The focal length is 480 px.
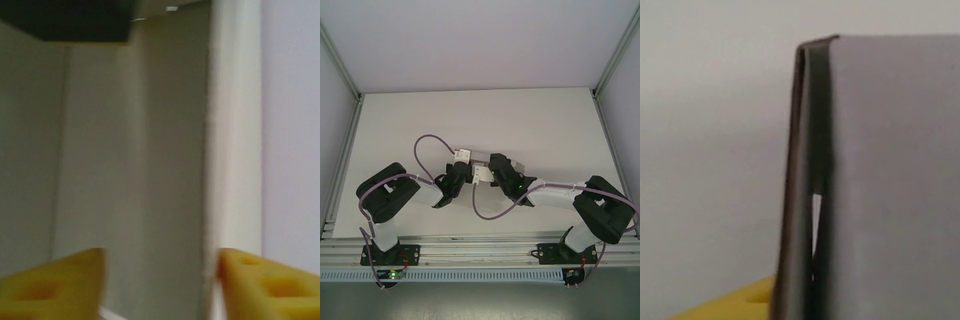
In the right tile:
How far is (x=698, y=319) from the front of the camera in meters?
0.074

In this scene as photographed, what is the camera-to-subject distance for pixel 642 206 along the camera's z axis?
0.505 ft

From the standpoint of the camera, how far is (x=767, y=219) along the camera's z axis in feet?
0.494

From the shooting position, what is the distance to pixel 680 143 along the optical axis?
16.6 cm

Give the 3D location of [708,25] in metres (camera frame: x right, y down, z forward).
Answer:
(-0.038, -0.056, 0.197)

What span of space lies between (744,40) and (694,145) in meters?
0.053

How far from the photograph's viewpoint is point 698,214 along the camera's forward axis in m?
0.152

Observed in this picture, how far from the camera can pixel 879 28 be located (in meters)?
0.194

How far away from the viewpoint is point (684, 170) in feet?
0.527

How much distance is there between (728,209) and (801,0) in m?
0.102

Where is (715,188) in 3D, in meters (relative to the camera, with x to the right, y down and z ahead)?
(-0.027, 0.009, 0.157)

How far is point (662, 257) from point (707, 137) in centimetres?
4.3

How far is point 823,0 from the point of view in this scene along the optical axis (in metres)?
0.204

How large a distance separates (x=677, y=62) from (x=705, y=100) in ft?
0.077

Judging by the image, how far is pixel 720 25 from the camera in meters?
0.197

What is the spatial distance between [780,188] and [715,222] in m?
0.023

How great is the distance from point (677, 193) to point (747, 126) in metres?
0.033

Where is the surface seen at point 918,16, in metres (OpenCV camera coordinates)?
(0.050, -0.061, 0.198)
